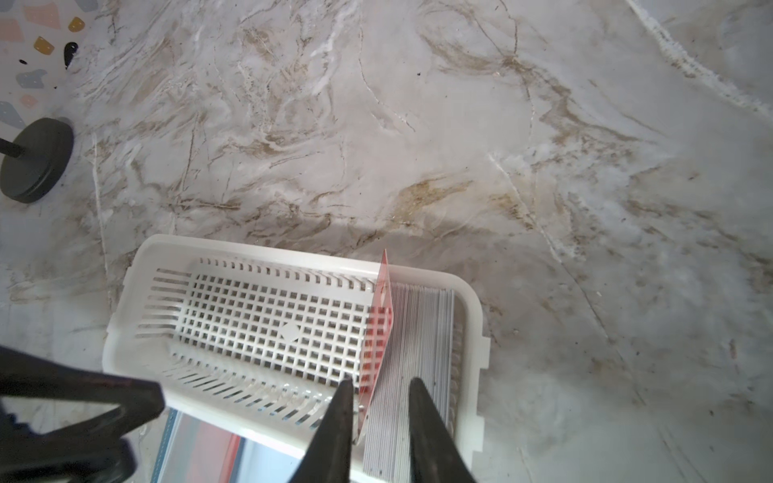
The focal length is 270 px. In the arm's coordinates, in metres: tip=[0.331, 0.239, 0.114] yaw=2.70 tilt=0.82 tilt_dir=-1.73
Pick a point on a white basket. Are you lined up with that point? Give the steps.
White basket: at (237, 323)
Going straight down, the gripper lands at: (401, 377)
Gap right in the image ≈ -0.154 m
Gap up in the image ≈ 0.028 m
Image right, in the arm's axes = (cos(yaw), sin(yaw)) = (cos(2.70), sin(2.70)) = (-0.904, 0.427)
Image up, in the arm's axes = (-sin(yaw), cos(yaw)) = (-0.427, -0.904)
Move = gap right × image right + gap up × image up = -0.154 × (-0.904, 0.427) + 0.028 × (-0.427, -0.904) = (0.127, -0.091) m
Goal = tip + move = (0.331, 0.239) + (0.127, -0.091) = (0.458, 0.148) m
Distance to move = √(0.127² + (-0.091)²) = 0.156 m
Lined up (within 0.02 m)? 0.156 ≥ 0.02, so no
